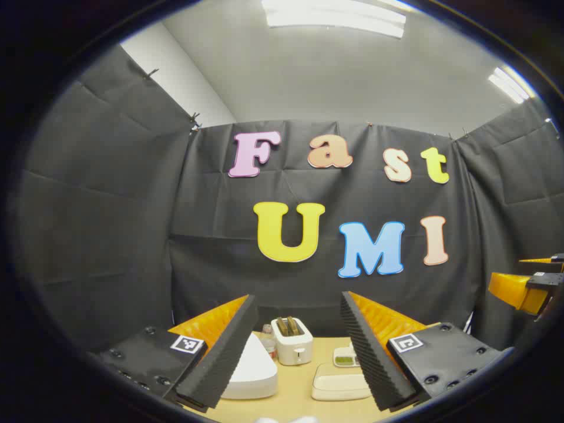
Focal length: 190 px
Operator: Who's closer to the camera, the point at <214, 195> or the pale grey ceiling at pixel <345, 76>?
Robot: It's the point at <214, 195>.
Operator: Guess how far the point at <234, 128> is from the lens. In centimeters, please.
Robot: Maybe 121.3 centimeters.
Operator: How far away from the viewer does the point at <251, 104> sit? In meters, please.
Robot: Its depth is about 2.605 meters.
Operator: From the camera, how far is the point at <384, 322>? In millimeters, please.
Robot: The point at <384, 322> sits about 82 millimeters away.
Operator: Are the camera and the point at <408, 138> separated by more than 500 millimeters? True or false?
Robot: true
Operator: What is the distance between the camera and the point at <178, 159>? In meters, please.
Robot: It's roughly 1.128 meters from the lens.
